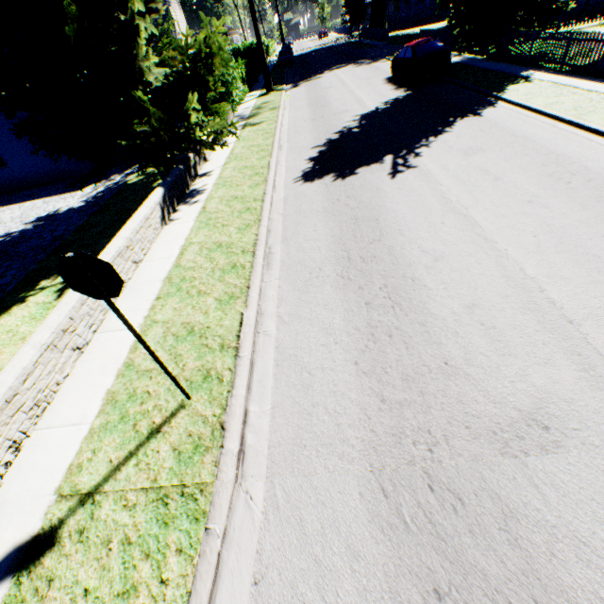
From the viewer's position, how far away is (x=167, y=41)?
10.4 meters

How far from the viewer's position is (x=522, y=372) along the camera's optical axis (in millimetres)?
3598

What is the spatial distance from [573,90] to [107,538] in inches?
662

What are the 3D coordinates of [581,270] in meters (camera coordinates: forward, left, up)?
(4.59, -4.25, 0.48)

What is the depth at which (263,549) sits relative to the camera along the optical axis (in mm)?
2816

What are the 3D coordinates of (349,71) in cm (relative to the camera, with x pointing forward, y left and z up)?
(2495, -394, 1907)

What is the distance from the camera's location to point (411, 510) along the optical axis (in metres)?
2.83

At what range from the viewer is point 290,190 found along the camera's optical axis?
8.98m

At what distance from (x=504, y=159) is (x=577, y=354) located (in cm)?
635

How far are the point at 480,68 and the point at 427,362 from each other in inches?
765

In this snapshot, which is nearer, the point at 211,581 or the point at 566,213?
the point at 211,581

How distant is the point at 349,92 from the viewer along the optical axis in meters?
18.2

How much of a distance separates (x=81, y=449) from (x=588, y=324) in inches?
263

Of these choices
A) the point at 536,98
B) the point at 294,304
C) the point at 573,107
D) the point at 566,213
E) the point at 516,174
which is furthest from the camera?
the point at 536,98

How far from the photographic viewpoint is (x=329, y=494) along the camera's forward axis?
3.06 metres

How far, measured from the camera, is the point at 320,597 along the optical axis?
2.51 m

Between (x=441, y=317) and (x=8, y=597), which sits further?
(x=441, y=317)

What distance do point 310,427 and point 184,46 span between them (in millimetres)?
10865

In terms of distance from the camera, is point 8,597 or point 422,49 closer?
point 8,597

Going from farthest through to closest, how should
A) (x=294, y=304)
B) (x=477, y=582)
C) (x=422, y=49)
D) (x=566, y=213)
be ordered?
(x=422, y=49) → (x=566, y=213) → (x=294, y=304) → (x=477, y=582)

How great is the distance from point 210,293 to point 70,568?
395 cm

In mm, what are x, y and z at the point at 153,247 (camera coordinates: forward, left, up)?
(7621, 3751, 1369)

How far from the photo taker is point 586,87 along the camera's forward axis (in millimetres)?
10539
